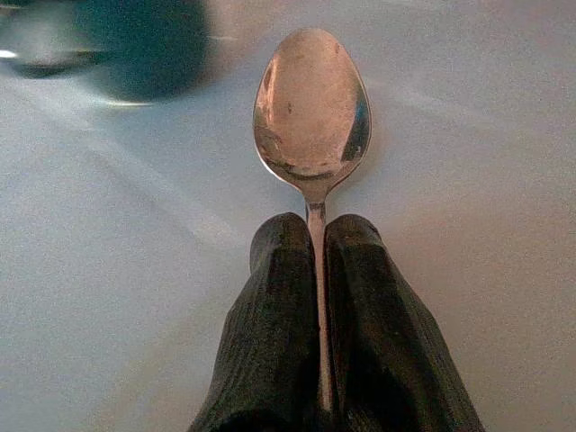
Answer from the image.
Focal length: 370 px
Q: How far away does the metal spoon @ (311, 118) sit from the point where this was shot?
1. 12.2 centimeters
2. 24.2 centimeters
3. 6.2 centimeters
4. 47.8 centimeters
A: 1.
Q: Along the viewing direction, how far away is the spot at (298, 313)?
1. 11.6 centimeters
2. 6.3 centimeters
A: 2.
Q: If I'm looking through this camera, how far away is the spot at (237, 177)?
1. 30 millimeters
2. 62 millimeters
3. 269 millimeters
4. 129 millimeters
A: 4.
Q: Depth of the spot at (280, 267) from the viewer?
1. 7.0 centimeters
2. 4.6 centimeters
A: 1.
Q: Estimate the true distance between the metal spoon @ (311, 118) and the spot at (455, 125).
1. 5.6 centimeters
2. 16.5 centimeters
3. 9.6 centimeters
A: 1.
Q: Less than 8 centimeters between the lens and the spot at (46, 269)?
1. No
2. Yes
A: 1.
